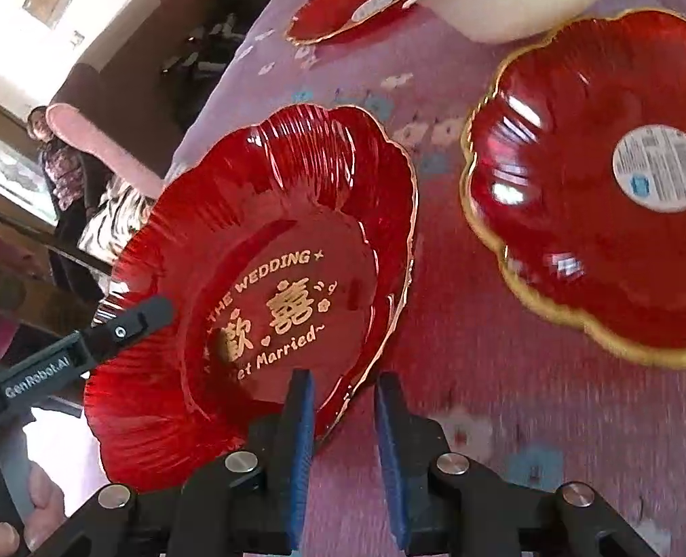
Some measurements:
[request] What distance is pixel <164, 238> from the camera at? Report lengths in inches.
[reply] 9.5 inches
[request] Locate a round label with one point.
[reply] <657, 184>
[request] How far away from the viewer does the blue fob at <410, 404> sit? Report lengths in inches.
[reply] no blue fob in view
